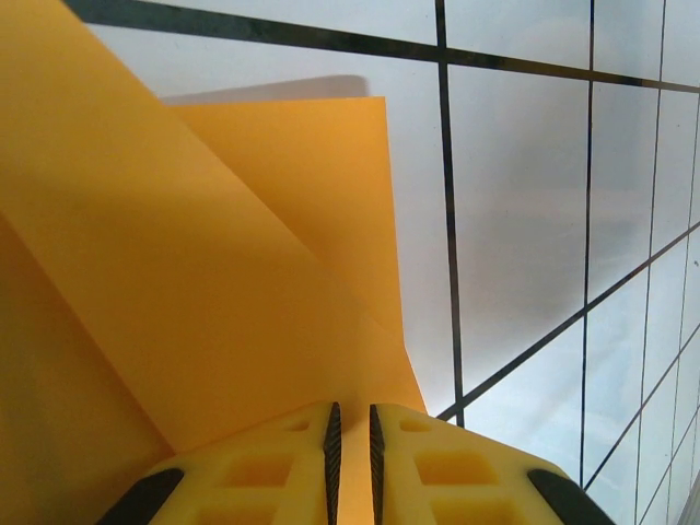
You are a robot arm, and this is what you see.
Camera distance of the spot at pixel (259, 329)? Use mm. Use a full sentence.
The depth of the spot at pixel (259, 329) is 79 mm.
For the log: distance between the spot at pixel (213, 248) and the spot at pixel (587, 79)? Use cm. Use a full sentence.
The real-world distance between the spot at pixel (213, 248) and the spot at pixel (587, 79) is approximately 17.0 cm.
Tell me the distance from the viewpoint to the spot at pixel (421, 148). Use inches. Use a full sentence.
In this image, the depth of the spot at pixel (421, 148) is roughly 4.3 in.
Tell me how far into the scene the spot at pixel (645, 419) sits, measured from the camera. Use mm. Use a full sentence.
In camera coordinates, the spot at pixel (645, 419) has a depth of 294 mm.
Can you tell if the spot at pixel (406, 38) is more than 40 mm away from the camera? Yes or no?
Yes
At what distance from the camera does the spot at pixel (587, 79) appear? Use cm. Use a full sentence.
Along the camera's viewing axis, the spot at pixel (587, 79) is 17.1 cm out.
